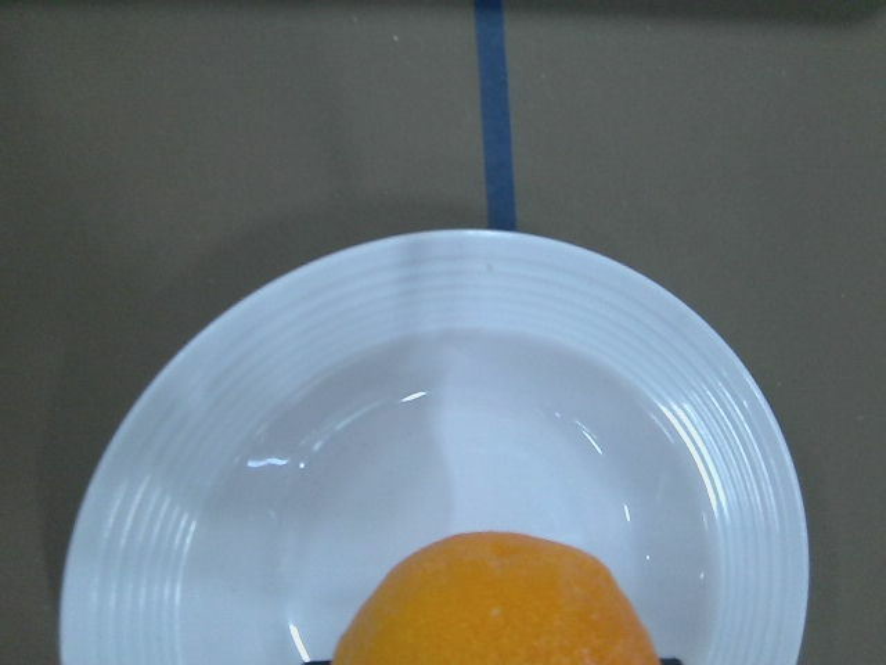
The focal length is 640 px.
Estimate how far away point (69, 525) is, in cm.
20.0
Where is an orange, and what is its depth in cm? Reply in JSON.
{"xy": [478, 599], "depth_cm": 13.2}
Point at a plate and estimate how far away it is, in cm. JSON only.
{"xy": [420, 388], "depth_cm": 19.8}
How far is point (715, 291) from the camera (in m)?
0.232
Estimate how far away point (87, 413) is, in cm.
19.9
